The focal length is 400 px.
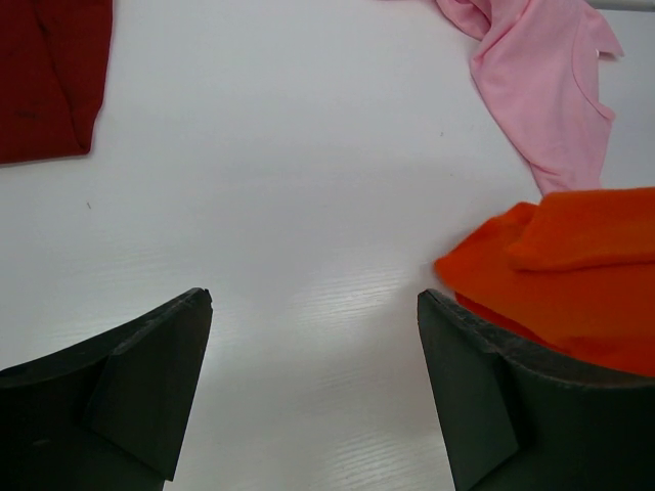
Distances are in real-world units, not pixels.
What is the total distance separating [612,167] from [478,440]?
549mm

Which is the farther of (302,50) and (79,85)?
(302,50)

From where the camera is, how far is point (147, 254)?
0.345m

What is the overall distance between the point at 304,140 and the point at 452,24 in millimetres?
269

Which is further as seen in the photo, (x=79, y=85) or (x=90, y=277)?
(x=79, y=85)

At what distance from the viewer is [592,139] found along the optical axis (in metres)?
0.498

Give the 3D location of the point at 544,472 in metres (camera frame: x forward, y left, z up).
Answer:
(0.068, -0.037, -0.038)

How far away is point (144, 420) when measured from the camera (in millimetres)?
98

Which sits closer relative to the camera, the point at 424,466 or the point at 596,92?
the point at 424,466

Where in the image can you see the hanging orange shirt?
(573, 276)

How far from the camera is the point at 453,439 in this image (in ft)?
0.361

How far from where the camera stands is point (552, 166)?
1.546ft

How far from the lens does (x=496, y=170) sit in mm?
462

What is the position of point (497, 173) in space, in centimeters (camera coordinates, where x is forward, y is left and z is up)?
(46.1, -19.4, 9.0)

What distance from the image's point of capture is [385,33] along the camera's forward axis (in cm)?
47.3

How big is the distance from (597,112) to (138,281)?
57.1 centimetres

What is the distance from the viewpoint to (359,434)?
13.76 inches

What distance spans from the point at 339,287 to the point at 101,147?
0.251 metres
